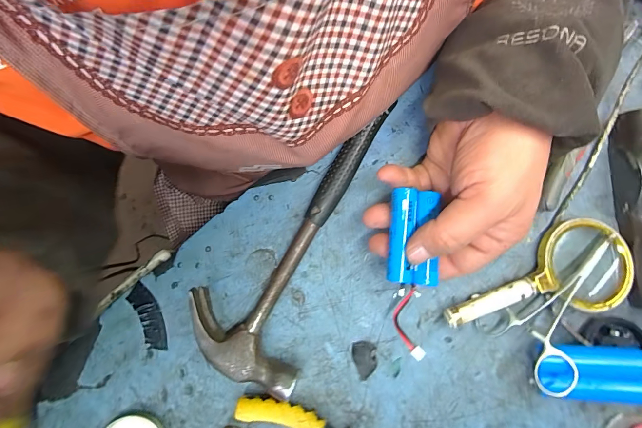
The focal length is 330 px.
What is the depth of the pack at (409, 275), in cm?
24.0
